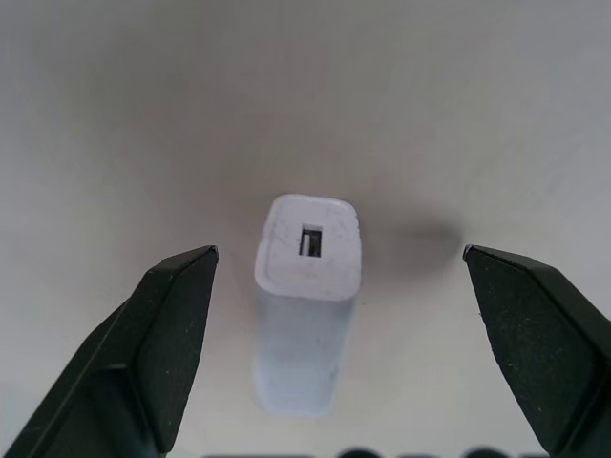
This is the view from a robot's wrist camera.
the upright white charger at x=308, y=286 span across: 22 millimetres
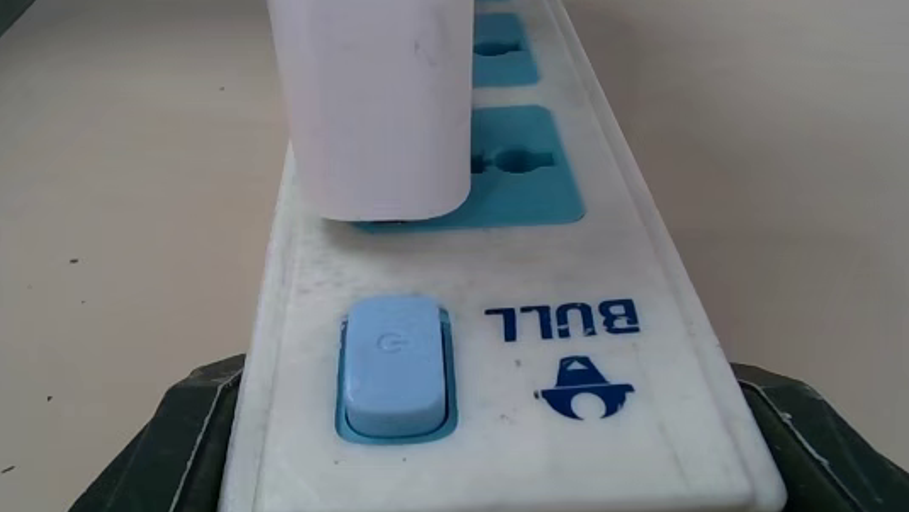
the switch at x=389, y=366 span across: 12 millimetres
